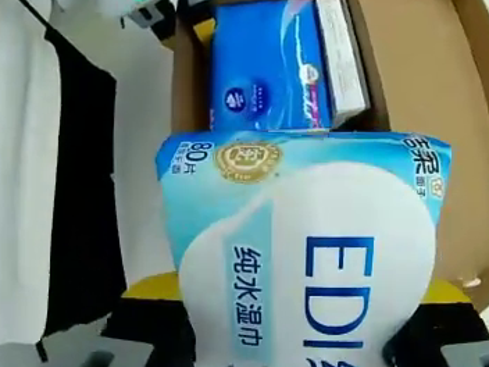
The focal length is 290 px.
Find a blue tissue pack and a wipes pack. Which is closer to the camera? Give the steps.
Blue tissue pack: at (267, 78), depth: about 23.2 cm
Wipes pack: at (300, 234), depth: about 6.9 cm
Depths: 6.9 < 23.2
Answer: wipes pack
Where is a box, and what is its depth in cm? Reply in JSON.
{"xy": [434, 57], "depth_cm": 23.4}
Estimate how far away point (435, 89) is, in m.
0.224
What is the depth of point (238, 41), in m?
0.241
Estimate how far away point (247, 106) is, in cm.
22.8
